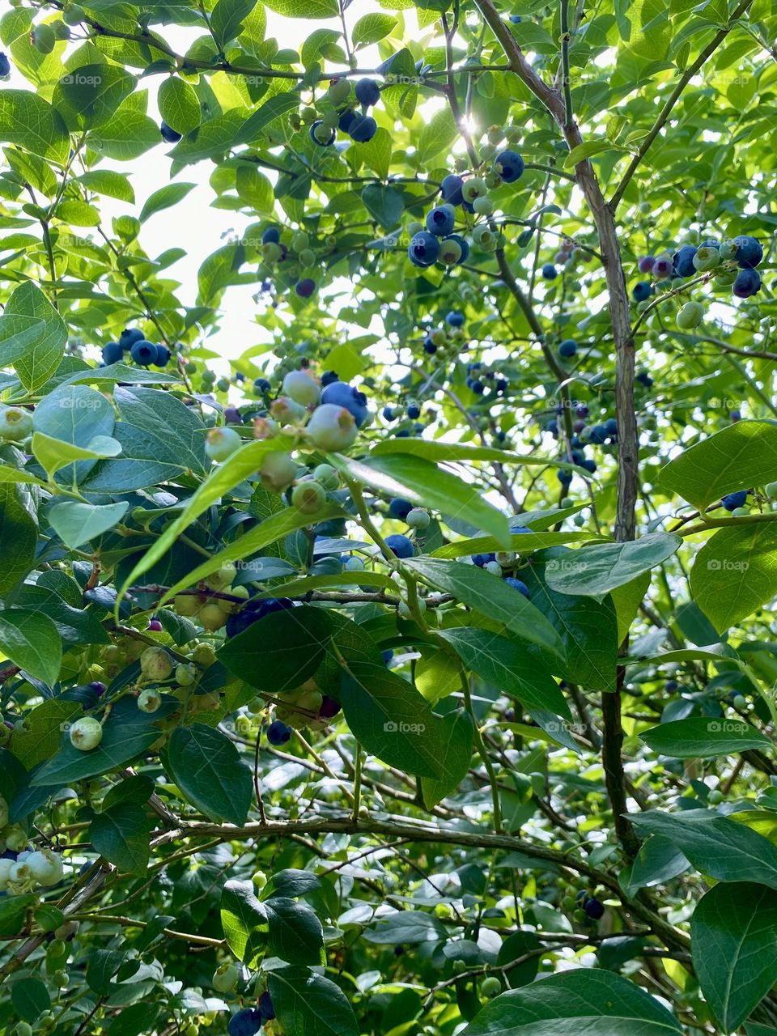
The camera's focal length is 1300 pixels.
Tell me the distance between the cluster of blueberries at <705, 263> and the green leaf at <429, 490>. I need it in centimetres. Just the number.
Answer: 34.9
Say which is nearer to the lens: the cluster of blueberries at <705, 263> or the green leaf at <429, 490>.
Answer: green leaf
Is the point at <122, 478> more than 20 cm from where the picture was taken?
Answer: Yes
